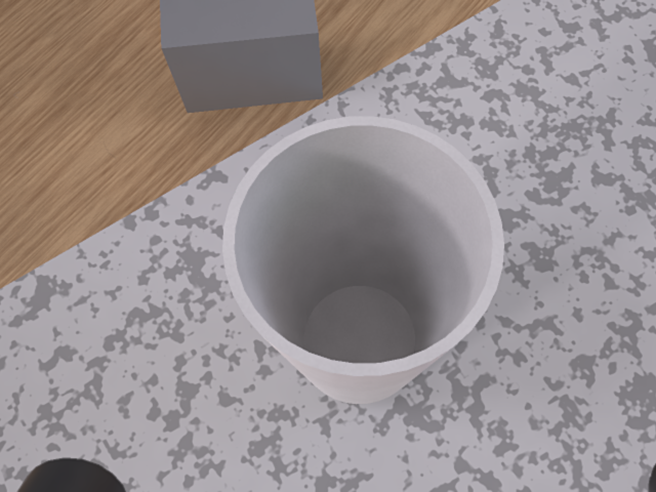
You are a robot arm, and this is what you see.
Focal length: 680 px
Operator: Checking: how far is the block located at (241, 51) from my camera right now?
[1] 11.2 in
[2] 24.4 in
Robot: 1
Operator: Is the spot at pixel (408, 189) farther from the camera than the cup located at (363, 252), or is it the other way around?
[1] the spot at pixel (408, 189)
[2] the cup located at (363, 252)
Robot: 2
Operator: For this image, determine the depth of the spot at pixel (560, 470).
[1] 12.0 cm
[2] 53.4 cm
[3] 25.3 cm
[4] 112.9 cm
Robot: 3
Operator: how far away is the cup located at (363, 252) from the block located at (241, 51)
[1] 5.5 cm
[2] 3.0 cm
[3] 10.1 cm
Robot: 3
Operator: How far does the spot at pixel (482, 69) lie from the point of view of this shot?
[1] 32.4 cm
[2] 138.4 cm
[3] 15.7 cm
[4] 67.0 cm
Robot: 1
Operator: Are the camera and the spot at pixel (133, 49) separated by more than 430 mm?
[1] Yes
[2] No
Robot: 2
